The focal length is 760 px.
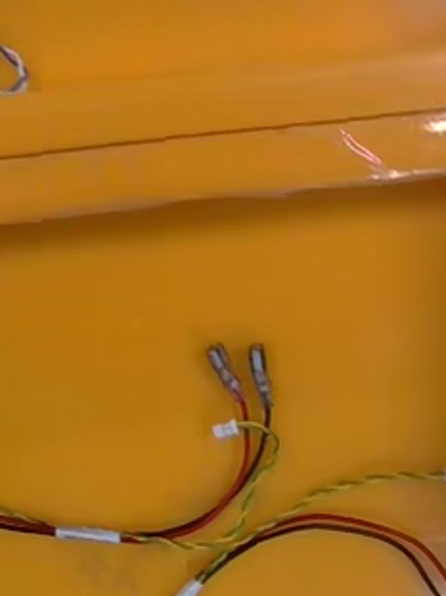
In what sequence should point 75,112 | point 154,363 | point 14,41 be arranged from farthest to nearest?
point 154,363 → point 14,41 → point 75,112

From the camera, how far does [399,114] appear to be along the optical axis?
19.6cm

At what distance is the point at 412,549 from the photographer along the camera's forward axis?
292 millimetres

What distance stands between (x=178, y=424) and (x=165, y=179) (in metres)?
0.109

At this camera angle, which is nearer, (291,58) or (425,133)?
(425,133)

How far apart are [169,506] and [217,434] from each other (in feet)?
0.108

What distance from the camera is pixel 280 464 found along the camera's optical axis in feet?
0.911

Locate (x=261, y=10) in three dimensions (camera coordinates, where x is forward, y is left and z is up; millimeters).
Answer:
(249, -12, 92)

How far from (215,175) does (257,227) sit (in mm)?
71

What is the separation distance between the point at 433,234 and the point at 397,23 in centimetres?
7.1

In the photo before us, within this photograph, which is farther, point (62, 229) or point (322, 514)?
point (322, 514)

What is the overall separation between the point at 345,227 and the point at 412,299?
36mm

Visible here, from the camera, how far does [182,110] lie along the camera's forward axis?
188 mm

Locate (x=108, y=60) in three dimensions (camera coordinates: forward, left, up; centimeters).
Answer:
(24.3, 3.7, 7.7)

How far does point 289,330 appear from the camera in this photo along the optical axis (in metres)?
0.269

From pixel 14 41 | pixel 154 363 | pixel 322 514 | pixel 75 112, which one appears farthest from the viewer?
pixel 322 514

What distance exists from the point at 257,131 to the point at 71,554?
0.558 ft

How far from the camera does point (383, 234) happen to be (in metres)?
0.269

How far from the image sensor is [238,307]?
0.265m

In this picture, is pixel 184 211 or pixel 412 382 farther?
pixel 412 382

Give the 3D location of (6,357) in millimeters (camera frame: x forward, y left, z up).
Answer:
(255, 75, -21)

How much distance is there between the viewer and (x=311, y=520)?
0.931 feet

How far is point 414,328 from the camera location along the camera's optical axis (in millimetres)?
276
